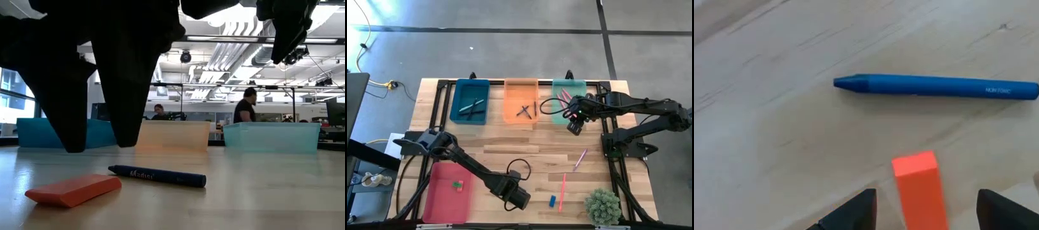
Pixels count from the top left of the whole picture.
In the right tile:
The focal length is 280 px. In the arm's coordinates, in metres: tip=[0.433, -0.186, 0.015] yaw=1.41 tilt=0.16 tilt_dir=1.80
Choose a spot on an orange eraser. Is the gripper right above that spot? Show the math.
Orange eraser: pixel (920, 202)
Going straight down, the gripper lands at: (921, 182)
Gap right in the image ≈ 0.000 m
Gap up in the image ≈ -0.010 m
Image right, in the arm's axes = (cos(yaw), sin(yaw)) = (cos(1.41), sin(1.41)) = (0.160, 0.987)
Image up, in the arm's axes = (-sin(yaw), cos(yaw)) = (-0.987, 0.160)
Move = gap right · image right + gap up · image up = 0.000 · (0.160, 0.987) + (-0.010) · (-0.987, 0.160) = (0.010, -0.002) m
Target = tip + move = (0.433, -0.186) + (0.010, -0.002) = (0.443, -0.188) m
Distance to move = √(0.010² + (-0.002)²) = 0.010 m
Lined up (within 0.02 m)? 0.010 < 0.02, so yes
